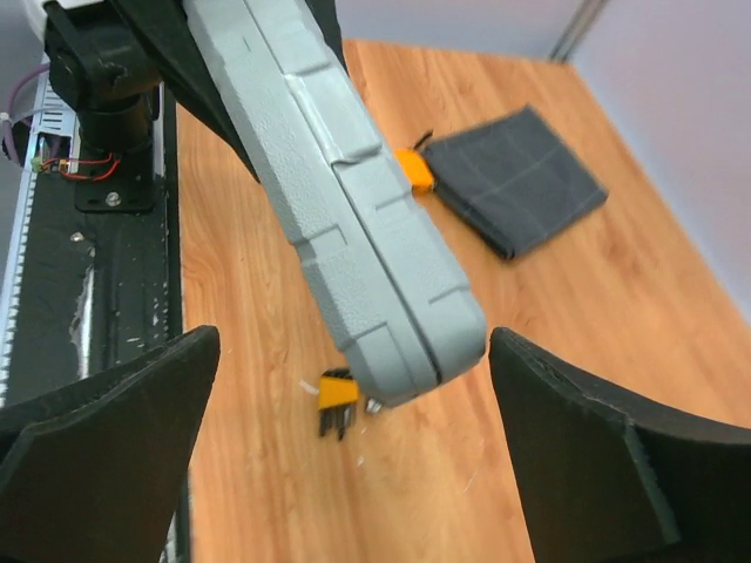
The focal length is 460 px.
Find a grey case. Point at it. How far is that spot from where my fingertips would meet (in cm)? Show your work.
Where the fingertips would meet: at (352, 338), depth ≈ 14.9 cm
Grey case: at (390, 286), depth ≈ 14.2 cm
Ahead = object depth - fingertip depth = 14.2 - 14.9 = -0.7 cm
Right of the fingertips ≈ 1.2 cm
Down from the fingertips ≈ -1.7 cm
Total distance = √(ahead² + right² + down²) = √((-0.7)² + 1.2² + (-1.7)²) = 2.2 cm
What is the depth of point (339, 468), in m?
0.38
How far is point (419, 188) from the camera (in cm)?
56.6
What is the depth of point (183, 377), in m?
0.12
